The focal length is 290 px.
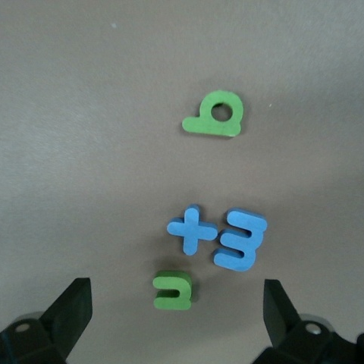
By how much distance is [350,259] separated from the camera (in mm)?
175

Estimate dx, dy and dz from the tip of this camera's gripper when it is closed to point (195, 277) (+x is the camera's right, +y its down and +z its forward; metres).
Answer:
(0.011, -0.003, 0.024)

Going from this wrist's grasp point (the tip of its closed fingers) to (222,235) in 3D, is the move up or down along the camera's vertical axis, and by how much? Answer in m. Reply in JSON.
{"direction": "up", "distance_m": 0.032}

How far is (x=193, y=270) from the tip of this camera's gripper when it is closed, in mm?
26

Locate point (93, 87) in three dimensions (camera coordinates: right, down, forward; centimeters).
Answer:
(-5.1, -5.4, 17.1)

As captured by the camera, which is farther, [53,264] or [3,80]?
[53,264]

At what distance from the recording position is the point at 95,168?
18.1cm

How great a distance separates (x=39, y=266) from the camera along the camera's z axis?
0.197 m

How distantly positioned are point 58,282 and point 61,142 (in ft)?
0.307

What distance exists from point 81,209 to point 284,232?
126 millimetres

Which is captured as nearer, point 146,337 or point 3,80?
point 3,80

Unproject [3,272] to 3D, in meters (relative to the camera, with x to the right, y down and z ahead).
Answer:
(-0.120, 0.061, 0.201)

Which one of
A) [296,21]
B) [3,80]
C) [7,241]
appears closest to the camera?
[296,21]

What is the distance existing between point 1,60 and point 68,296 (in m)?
0.139

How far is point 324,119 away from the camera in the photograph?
16.2cm

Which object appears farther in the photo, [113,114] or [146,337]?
[146,337]

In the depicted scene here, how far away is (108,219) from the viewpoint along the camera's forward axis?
186 millimetres

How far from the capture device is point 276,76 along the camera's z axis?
0.525 feet

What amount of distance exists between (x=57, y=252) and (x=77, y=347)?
7.2 cm

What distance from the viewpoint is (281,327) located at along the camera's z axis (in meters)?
0.116

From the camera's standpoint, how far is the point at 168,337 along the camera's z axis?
0.198m

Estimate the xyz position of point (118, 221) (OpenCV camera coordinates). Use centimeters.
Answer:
(-3.9, 2.4, 18.6)

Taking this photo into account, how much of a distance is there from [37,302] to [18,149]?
104 mm

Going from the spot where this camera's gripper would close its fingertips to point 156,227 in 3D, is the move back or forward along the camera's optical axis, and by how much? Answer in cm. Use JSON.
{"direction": "forward", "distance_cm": 2.0}

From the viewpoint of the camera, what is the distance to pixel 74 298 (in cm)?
13.2

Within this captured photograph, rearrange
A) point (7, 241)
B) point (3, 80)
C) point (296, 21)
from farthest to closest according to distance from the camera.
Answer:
point (7, 241)
point (3, 80)
point (296, 21)

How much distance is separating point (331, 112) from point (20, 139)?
18.3 cm
